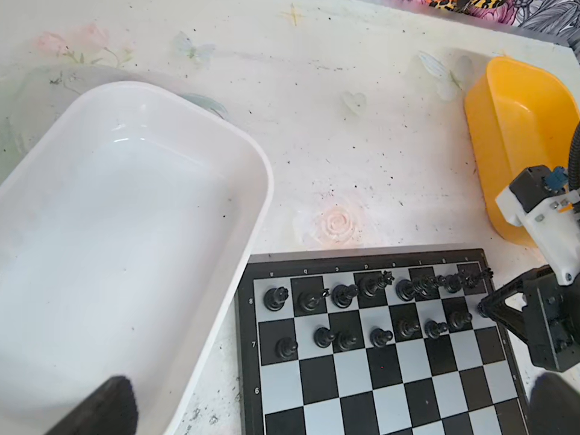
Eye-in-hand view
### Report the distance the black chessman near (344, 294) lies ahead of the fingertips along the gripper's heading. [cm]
21.6

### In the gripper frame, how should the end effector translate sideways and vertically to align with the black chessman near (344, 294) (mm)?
11 right, then 168 down

